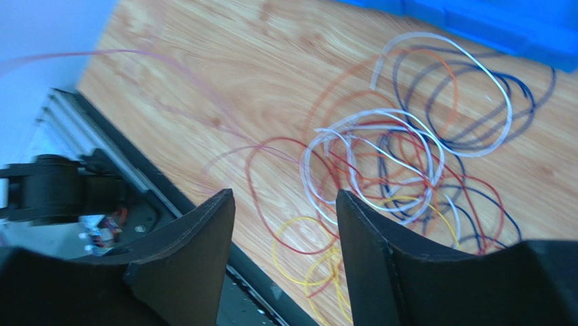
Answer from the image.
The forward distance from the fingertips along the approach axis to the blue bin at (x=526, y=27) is 14 centimetres.
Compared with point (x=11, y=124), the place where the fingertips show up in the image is lower.
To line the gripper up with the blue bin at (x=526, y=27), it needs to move 19 centimetres right.
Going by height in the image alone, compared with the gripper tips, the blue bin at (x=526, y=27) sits higher.
